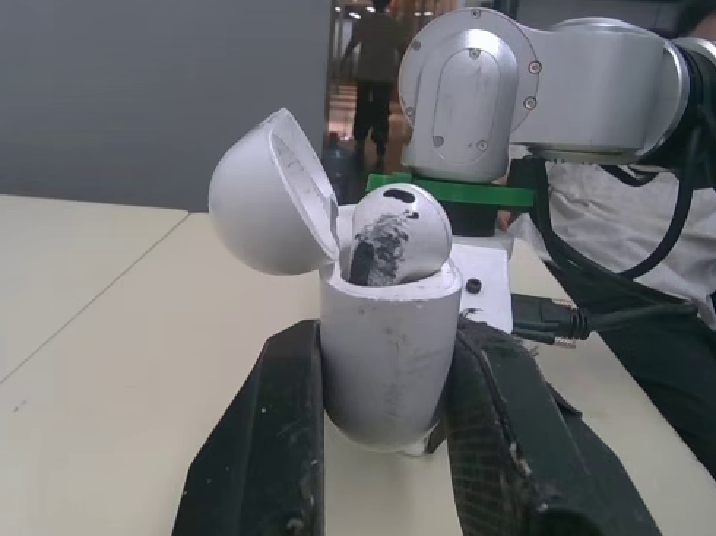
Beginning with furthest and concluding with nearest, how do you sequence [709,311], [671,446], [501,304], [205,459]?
[709,311] → [671,446] → [501,304] → [205,459]

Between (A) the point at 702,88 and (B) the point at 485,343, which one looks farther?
(A) the point at 702,88

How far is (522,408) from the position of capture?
0.07 meters

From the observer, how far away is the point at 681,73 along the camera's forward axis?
10.17 inches

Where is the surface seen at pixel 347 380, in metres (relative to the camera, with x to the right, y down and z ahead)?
(-0.002, 0.016, 0.081)

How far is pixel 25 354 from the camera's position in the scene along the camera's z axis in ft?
1.06

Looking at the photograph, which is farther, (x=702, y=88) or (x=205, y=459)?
(x=702, y=88)

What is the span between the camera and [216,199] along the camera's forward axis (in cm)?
7.4

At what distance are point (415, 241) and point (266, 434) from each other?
0.03 metres

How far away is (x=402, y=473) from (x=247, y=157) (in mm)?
199

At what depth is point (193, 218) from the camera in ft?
1.96

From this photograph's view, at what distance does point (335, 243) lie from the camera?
80mm

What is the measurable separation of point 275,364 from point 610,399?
0.32 m

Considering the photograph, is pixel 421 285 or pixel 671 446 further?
pixel 671 446

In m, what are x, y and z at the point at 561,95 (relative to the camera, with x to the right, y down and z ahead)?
(0.085, -0.071, 0.244)

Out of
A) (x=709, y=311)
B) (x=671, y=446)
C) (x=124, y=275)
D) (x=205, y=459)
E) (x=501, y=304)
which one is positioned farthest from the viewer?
(x=709, y=311)

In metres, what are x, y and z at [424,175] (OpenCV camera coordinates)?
(0.029, -0.040, 0.259)

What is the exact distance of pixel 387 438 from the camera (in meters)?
0.08

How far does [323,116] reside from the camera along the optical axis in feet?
2.52

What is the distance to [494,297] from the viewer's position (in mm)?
220

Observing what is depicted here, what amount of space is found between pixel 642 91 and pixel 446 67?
8.5cm

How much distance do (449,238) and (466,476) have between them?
32mm

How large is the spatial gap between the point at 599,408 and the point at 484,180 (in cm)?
16.5
